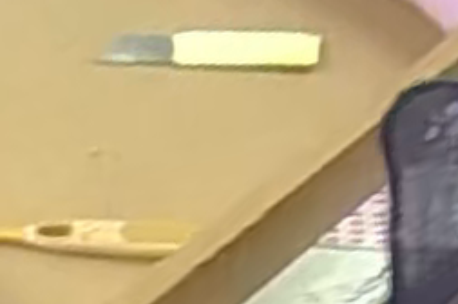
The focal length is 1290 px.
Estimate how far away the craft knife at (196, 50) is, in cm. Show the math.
Edge pixels: (103, 50), (321, 50)
Physical span parallel to the image plane ~ 10.2 cm
Apparent span = 321 - 103 = 218 px
Distance = focal length * physical span / apparent span = 1290 * 10.2 / 218 = 60.4 cm
